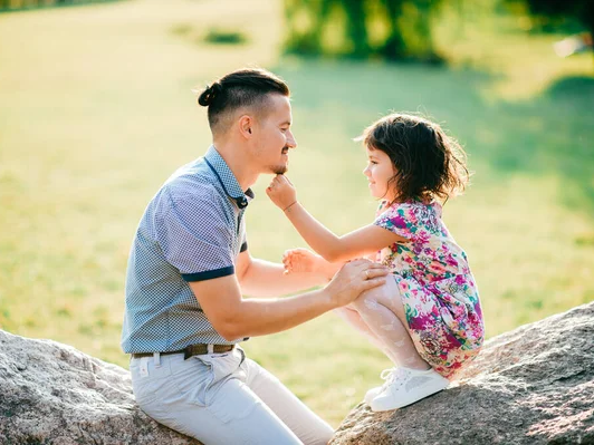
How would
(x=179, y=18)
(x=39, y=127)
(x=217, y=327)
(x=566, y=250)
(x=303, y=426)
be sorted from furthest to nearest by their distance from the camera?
(x=179, y=18), (x=39, y=127), (x=566, y=250), (x=303, y=426), (x=217, y=327)

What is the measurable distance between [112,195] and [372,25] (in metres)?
18.6

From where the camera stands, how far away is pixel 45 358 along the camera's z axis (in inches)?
140

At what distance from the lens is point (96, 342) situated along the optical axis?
6832 millimetres

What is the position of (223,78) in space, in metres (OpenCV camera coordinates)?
(-0.37, -0.74, 3.62)

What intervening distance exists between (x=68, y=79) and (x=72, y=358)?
1989 cm

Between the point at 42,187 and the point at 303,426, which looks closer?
the point at 303,426

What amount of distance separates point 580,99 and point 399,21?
9347mm

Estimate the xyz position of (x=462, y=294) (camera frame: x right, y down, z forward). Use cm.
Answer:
(83, 36, 356)

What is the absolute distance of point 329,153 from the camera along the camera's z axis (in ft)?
50.8

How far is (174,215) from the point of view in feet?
10.6

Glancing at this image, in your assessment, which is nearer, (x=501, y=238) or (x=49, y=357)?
(x=49, y=357)

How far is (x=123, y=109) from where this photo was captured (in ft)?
61.9

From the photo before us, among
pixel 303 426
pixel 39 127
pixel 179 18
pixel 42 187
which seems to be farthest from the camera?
pixel 179 18

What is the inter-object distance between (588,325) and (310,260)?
1499 mm

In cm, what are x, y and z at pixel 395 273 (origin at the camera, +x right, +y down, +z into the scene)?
(50, 26, 362)

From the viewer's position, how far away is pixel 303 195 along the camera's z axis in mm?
12551

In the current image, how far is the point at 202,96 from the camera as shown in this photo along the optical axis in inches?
141

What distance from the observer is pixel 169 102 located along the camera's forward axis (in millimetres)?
19966

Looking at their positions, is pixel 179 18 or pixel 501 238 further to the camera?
pixel 179 18

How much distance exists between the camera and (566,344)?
11.9ft

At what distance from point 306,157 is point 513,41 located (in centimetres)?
2435

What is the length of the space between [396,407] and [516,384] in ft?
1.93
